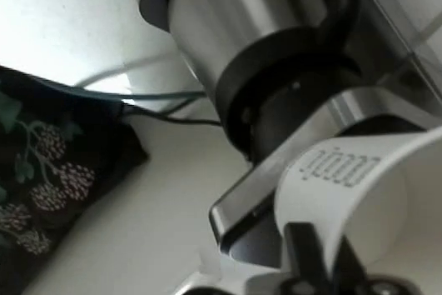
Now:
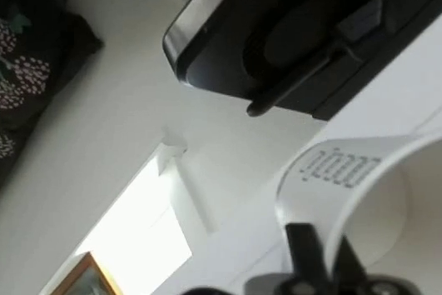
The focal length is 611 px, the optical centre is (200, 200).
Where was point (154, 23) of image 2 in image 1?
[201, 146]
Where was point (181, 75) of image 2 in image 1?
[224, 250]
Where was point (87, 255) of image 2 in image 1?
out of view
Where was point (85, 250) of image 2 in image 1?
out of view
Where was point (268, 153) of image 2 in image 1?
out of view
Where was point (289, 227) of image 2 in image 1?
on the gripper
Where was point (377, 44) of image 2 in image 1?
hidden
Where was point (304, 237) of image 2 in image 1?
on the gripper
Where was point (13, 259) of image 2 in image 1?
out of view
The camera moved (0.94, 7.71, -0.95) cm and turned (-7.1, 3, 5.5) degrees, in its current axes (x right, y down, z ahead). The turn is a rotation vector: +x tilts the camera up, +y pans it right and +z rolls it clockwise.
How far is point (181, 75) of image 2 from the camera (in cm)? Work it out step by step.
Same point in image 1: (224, 250)
Lens distortion: small
Corrected for the turn = (224, 250) rotated by (7.1, -3, -5.5) degrees = (193, 173)
Parallax in y = 173 − 75 = 98 px
Pixels from centre = 173 − 200 = -27 px
Depth = (focal length × move down − pixels from centre × move ahead) / parallax = (611 × 7.71 − (-27) × (-0.95)) / 98 = (4710.81 − 25.65) / 98 = 4685.16 / 98 = 47.8 cm
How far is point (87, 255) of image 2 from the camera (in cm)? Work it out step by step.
Same point in image 1: out of view, so can't triangulate
Depth by eye ≈ 108.4 cm
